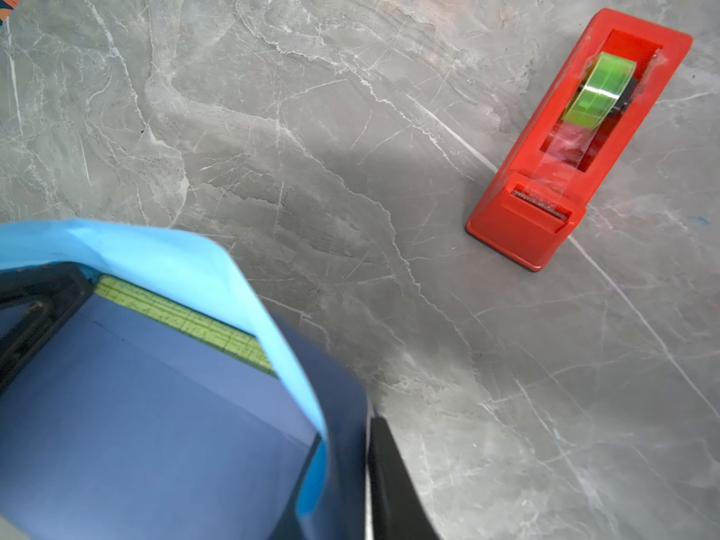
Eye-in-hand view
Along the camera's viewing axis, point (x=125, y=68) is 33.7cm out.
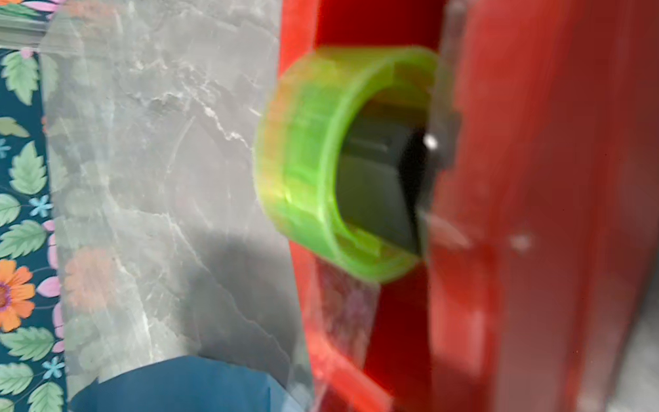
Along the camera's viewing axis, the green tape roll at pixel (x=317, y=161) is 7.0cm out.
